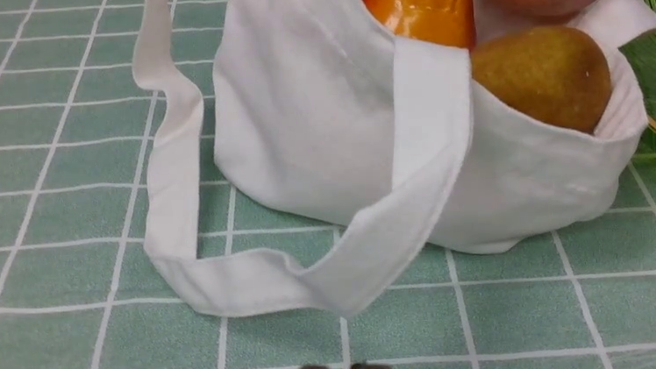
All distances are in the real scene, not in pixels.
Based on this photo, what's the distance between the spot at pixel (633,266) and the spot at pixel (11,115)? Roughly 32.1 centimeters.
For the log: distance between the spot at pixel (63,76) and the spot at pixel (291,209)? Roughly 19.0 centimeters in a straight line.
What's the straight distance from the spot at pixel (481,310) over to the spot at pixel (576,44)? Roughly 11.6 centimeters.
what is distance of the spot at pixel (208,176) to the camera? Its depth is about 37.9 centimeters.
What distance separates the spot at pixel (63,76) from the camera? The spot at pixel (63,76) sits about 46.0 centimeters away.
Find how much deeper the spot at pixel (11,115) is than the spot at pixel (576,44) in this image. About 10.2 centimeters.
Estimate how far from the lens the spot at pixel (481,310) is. About 30.9 centimeters from the camera.
